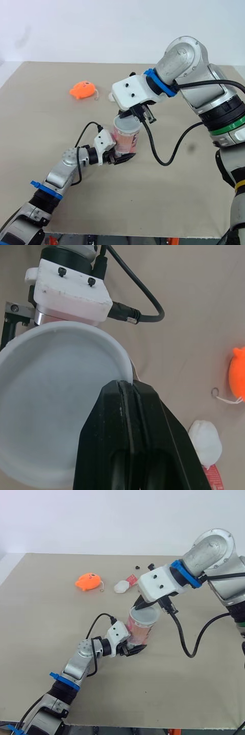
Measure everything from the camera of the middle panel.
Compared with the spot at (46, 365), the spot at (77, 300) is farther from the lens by 0.9 in.
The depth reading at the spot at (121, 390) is 3.0 in.
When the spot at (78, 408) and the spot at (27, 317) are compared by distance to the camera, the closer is the spot at (78, 408).
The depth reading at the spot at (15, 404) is 3.5 in.
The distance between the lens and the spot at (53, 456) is 3.6 in.
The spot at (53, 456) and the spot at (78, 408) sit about 1.0 in from each other.
